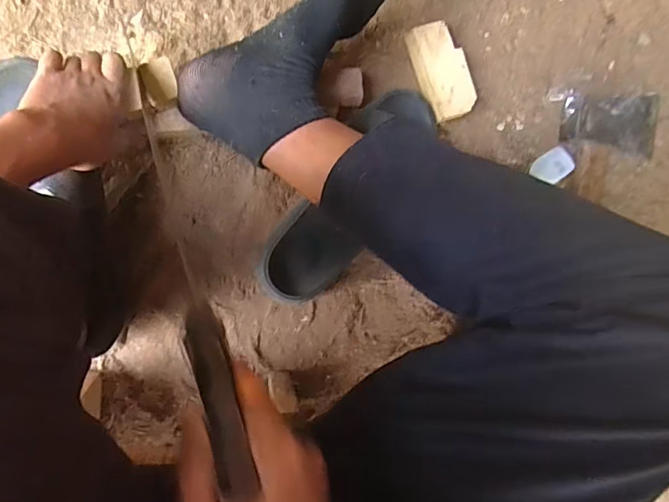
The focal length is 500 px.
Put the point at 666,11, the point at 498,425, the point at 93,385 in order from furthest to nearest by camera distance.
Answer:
the point at 666,11 → the point at 93,385 → the point at 498,425

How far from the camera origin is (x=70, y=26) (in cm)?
49.8

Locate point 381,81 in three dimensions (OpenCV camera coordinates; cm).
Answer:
(5.3, -19.3, 56.9)

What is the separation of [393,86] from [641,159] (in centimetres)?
32.5

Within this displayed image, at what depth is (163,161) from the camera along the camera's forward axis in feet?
1.663

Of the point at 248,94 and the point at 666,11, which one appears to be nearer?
the point at 248,94

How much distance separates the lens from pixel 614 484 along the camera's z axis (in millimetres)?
317

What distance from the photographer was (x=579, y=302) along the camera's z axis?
0.332 m

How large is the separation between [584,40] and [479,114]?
14.7 cm

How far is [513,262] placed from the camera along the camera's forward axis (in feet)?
1.202

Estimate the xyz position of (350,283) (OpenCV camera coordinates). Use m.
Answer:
(0.017, 0.036, 0.562)

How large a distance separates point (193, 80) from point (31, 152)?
15.8 cm

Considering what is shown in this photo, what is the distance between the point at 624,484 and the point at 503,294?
135 millimetres

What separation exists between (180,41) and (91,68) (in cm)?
12.0

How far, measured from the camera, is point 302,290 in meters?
0.526

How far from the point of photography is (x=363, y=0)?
1.527 feet

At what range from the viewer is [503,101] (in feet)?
1.992

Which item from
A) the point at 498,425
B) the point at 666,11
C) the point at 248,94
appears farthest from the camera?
the point at 666,11

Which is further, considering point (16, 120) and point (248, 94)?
point (248, 94)

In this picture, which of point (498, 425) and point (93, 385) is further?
point (93, 385)

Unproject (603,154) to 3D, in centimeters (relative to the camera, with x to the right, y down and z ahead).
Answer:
(31.8, -11.5, 60.6)

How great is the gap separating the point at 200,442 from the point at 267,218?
0.324 metres

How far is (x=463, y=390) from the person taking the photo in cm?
35.7
